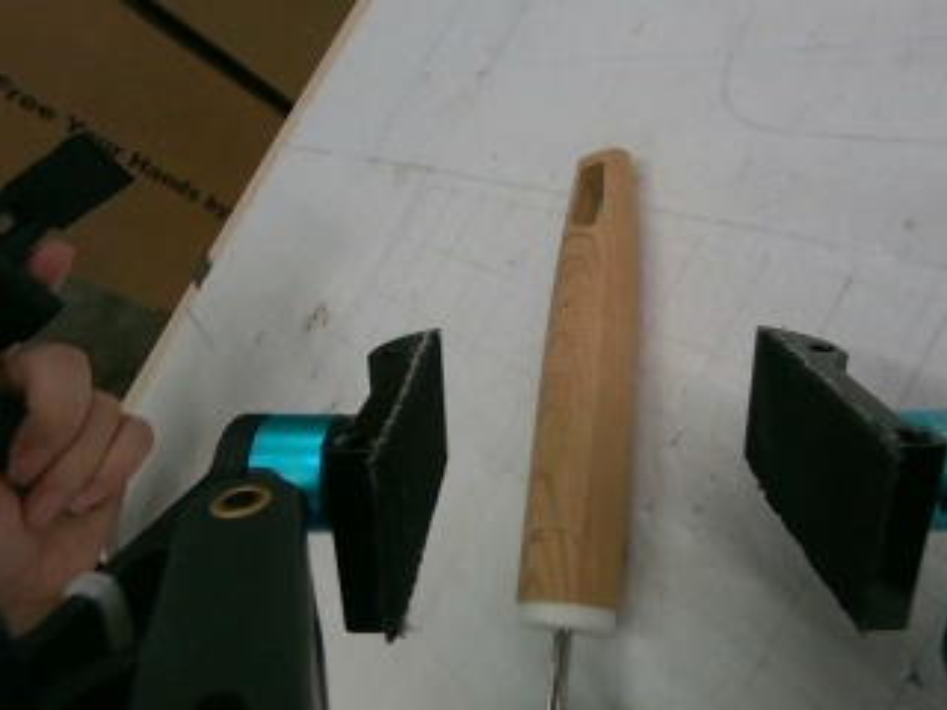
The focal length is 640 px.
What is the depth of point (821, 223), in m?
0.137
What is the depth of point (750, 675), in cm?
11.1
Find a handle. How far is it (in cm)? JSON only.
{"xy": [578, 477], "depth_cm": 13.3}
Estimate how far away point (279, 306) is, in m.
0.317
